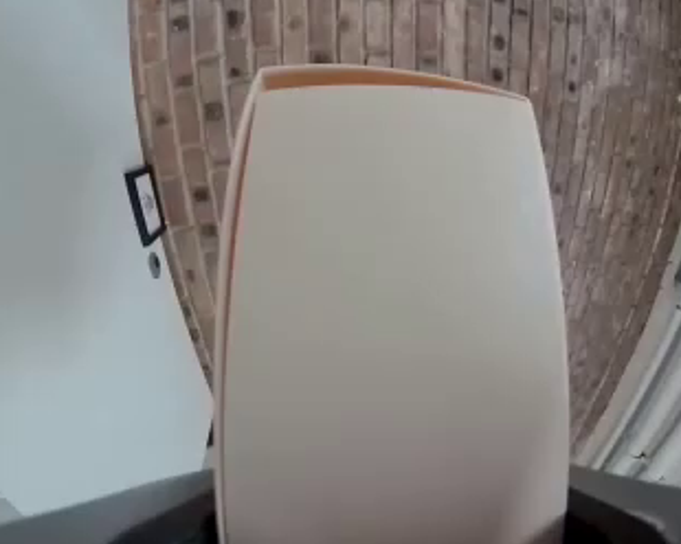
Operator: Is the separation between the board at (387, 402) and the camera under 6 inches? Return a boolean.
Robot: True
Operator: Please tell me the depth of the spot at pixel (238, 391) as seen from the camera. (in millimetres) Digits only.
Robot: 70
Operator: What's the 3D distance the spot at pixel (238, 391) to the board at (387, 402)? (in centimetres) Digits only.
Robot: 3.3
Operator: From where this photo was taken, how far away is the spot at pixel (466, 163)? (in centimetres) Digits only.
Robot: 8.0
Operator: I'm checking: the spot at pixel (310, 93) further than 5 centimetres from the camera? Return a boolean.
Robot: True
